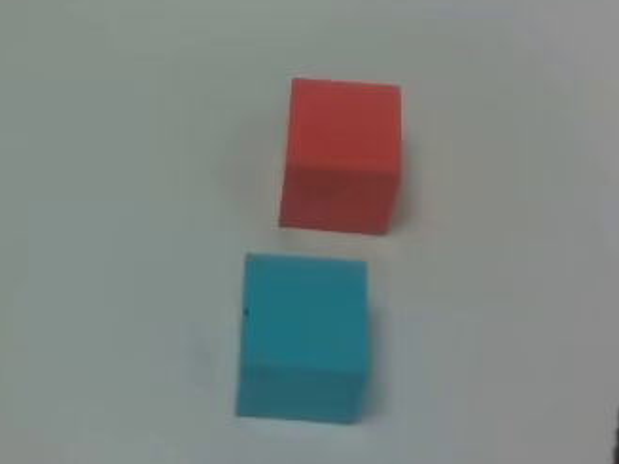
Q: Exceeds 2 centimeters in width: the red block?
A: Yes.
